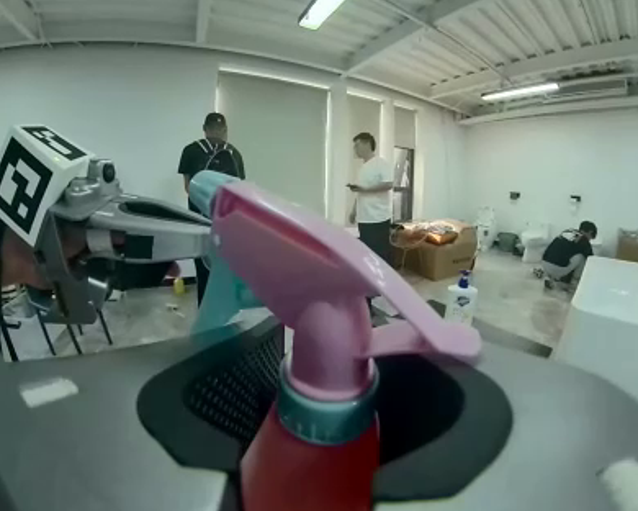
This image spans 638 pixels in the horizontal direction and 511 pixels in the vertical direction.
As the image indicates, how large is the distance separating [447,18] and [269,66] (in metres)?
2.119

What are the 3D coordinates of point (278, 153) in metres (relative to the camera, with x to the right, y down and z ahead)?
(-0.536, -1.311, 2.990)

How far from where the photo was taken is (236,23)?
177.2 cm

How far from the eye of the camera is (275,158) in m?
2.995

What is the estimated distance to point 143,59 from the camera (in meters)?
1.817

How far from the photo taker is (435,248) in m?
2.764

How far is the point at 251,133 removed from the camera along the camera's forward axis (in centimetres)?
275.0

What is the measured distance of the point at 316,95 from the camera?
2.935m

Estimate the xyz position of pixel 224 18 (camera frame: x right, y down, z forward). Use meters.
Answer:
(-0.995, -2.279, 1.664)

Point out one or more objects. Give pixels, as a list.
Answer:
- spray bottle [306,433]

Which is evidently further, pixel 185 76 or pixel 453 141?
pixel 453 141

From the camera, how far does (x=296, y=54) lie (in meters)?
2.300

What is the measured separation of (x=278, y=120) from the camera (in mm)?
2841

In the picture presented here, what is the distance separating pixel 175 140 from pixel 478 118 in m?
5.062

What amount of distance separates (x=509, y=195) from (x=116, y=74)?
20.660ft

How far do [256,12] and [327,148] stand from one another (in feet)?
6.436

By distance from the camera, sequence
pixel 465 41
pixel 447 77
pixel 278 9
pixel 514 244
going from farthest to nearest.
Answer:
pixel 514 244 > pixel 447 77 > pixel 465 41 > pixel 278 9

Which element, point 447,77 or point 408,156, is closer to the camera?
point 447,77
